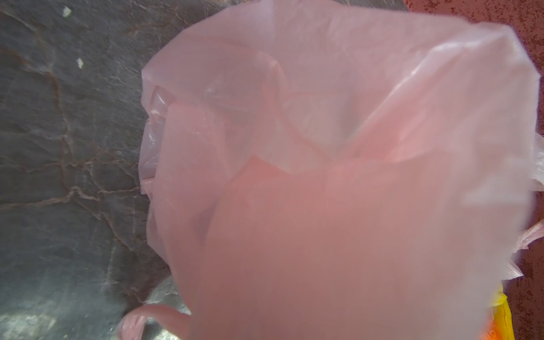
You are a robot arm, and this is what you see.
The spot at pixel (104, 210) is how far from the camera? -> ~116 mm
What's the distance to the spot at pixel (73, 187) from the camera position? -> ~110 mm
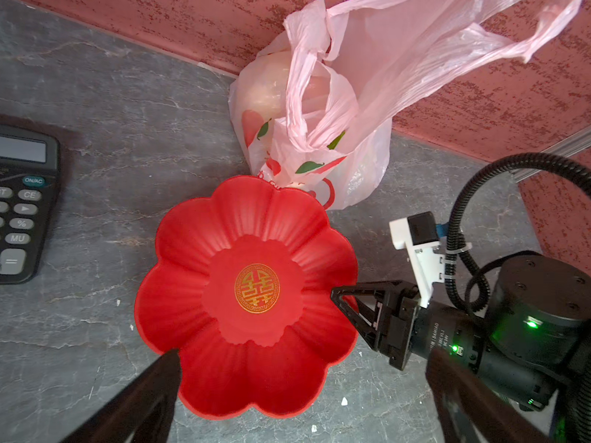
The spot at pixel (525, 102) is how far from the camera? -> ~516 mm
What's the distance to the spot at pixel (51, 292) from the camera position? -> ~260 mm
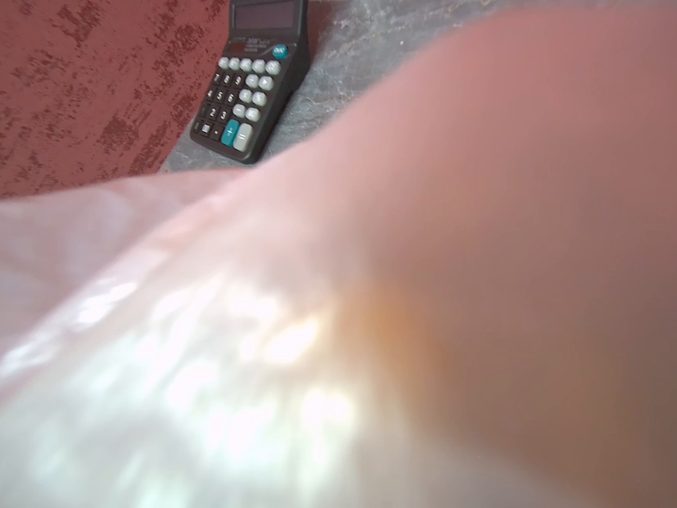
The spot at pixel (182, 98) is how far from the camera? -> ~390 mm
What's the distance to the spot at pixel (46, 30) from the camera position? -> ~289 mm
